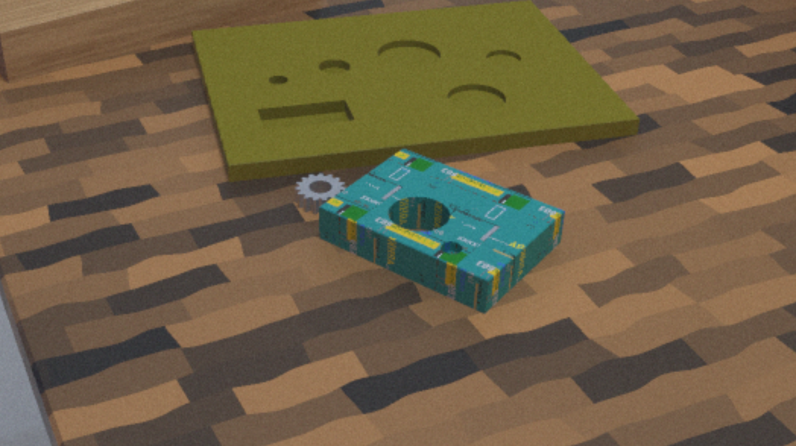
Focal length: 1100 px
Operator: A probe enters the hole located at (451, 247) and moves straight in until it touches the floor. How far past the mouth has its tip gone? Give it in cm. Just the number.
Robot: 0.5
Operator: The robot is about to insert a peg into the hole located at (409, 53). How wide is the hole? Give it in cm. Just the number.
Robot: 3.6
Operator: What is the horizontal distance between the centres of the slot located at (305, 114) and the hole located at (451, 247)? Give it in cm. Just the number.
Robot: 14.4
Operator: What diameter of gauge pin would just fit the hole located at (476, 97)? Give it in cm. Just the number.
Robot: 3.1
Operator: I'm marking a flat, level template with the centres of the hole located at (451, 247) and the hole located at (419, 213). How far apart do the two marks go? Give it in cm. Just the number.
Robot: 2.8
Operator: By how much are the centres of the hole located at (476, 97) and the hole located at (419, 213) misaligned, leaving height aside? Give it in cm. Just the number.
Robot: 12.8
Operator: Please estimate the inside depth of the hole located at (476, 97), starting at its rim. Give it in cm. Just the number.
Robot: 0.4
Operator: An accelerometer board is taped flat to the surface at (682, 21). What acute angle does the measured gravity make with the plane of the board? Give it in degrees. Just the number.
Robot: 90
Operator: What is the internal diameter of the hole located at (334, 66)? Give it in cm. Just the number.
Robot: 1.8
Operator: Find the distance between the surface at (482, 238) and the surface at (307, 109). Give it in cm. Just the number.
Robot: 15.5
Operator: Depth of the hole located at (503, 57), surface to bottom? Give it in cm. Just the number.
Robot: 0.3
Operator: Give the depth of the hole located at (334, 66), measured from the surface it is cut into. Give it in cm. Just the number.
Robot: 0.5
